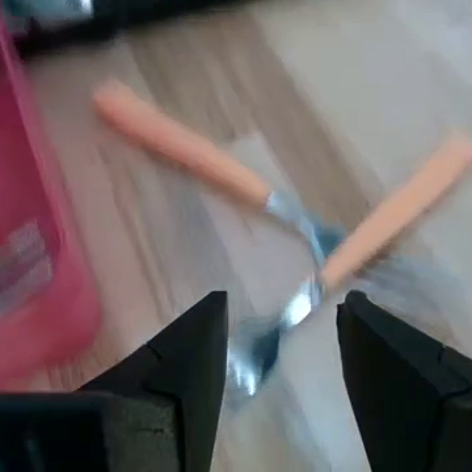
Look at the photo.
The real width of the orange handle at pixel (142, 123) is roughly 1.8 centimeters.
